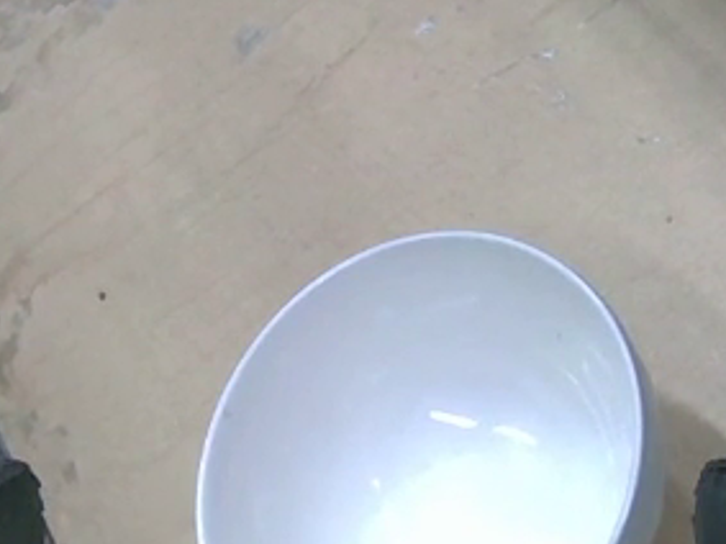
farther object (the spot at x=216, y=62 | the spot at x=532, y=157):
The spot at x=216, y=62
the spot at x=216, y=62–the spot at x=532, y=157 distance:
16.3 centimetres
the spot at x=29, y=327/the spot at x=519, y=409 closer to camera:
The spot at x=519, y=409
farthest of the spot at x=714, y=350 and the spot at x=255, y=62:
The spot at x=255, y=62
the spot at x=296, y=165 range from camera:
41.6 centimetres
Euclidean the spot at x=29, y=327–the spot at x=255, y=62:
14.0 centimetres
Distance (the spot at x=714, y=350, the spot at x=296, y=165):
17.7 centimetres
